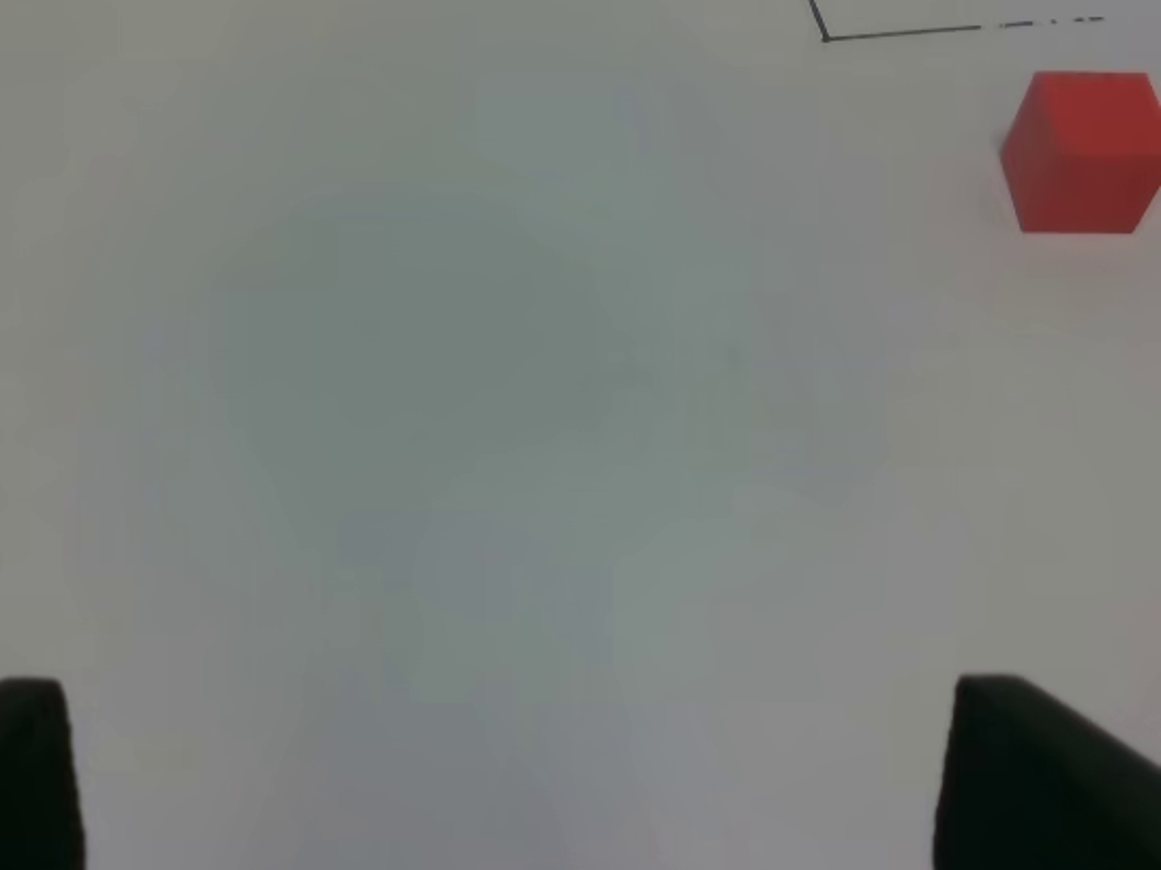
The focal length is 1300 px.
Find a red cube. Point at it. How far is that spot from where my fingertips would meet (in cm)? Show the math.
Where the fingertips would meet: pixel (523, 719), depth: about 12.4 cm
Red cube: pixel (1080, 151), depth: about 43.6 cm
Forward = object depth - fingertip depth = 43.6 - 12.4 = 31.2 cm
Right of the fingertips: about 19.4 cm
Down from the fingertips: about -11.4 cm
Distance = sqrt(forward^2 + right^2 + down^2) = sqrt(31.2^2 + 19.4^2 + (-11.4)^2) = 38.5 cm
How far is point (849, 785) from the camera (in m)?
0.350
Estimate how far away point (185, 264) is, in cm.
44.8
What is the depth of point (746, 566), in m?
0.388
